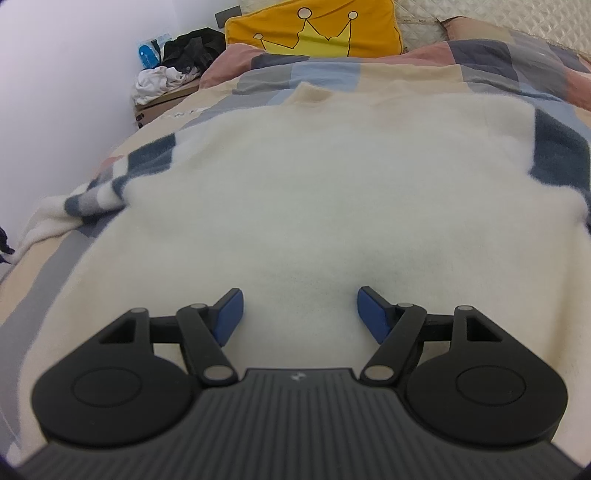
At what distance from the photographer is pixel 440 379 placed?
1.97 inches

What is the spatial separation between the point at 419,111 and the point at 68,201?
0.512 meters

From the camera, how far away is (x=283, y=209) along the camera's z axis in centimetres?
22.4

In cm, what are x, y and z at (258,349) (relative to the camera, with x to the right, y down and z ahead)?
(-2.3, 6.3, 13.3)

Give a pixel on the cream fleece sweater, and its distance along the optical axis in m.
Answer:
[314, 192], 0.232 m

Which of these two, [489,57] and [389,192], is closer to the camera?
[389,192]

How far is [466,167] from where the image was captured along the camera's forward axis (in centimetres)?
21.5

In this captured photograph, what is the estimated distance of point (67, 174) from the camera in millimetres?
819

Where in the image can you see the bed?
(55, 266)

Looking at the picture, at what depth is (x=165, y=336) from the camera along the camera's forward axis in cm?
8.1

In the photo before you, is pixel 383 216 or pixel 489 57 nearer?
pixel 383 216

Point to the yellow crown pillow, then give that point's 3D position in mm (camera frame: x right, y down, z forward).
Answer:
(314, 33), at (42, -635, 730)

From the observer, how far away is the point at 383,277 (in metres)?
0.149

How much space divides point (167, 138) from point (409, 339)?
0.472 m

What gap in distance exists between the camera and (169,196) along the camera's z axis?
0.888 feet

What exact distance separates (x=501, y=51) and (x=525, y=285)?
2.316 ft

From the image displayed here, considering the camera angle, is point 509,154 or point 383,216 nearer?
point 383,216

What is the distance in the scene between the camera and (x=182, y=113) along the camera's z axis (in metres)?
0.622

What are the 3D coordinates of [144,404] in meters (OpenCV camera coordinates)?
(-0.032, 0.036, 0.041)

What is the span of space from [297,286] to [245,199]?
0.390 feet
